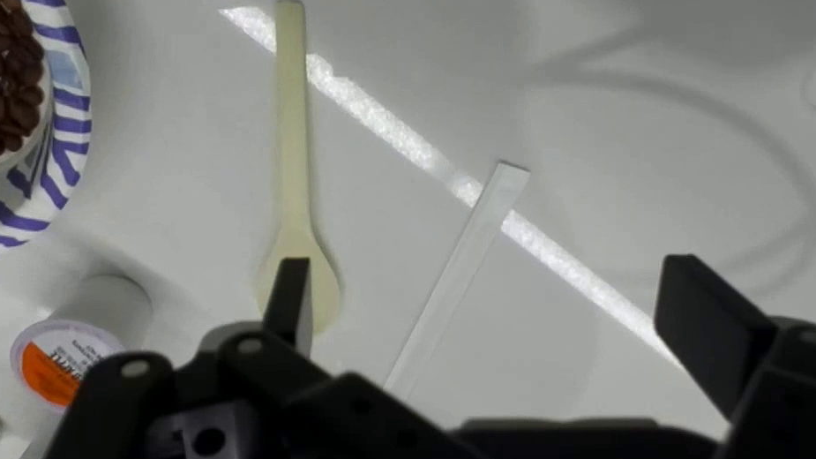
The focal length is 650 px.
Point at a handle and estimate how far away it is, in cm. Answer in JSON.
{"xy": [288, 8], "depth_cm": 24.0}
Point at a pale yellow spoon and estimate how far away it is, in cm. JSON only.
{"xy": [296, 244], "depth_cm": 28.5}
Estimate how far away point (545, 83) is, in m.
0.252
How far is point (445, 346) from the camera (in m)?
0.311
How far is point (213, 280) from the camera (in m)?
0.295
